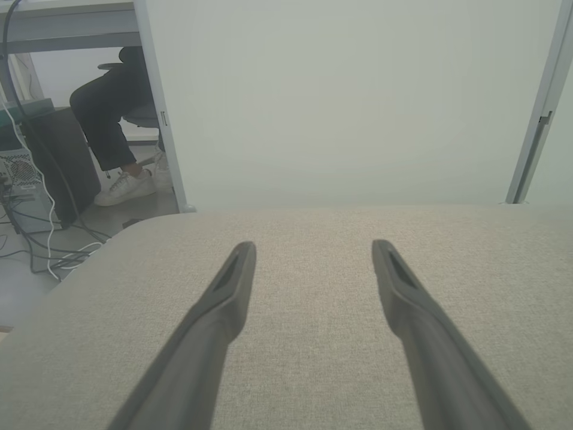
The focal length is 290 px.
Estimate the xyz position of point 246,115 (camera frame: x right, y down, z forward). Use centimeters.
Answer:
(-10.7, -27.6, 84.3)

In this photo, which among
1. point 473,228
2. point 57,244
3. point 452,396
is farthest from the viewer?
point 57,244

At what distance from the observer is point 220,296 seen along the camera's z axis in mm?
80

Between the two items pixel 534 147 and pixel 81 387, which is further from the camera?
pixel 534 147

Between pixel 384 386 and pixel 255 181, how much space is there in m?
0.761

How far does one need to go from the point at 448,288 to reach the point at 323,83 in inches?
25.39

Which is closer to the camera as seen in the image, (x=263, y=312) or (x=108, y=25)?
(x=263, y=312)

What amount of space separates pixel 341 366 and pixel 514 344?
0.545 feet

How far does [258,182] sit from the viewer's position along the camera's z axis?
92.8 centimetres

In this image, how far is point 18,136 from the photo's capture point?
1078 millimetres

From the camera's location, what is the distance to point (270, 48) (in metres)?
0.761

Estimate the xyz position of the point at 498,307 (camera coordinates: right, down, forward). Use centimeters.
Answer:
(22.6, 9.9, 28.3)

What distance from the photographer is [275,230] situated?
1.547 ft

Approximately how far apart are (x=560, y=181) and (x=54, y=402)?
1.225 meters

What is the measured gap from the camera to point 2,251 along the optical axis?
132.7 centimetres

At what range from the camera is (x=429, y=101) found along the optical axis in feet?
2.515

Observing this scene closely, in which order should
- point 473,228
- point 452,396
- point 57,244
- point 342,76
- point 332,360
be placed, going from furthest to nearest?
point 57,244, point 342,76, point 473,228, point 332,360, point 452,396

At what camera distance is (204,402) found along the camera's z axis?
62 mm

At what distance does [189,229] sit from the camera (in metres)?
0.503

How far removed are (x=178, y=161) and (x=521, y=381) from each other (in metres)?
0.936

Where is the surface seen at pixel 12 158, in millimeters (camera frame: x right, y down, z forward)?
(-994, -206, 1140)

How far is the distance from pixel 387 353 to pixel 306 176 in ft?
2.273
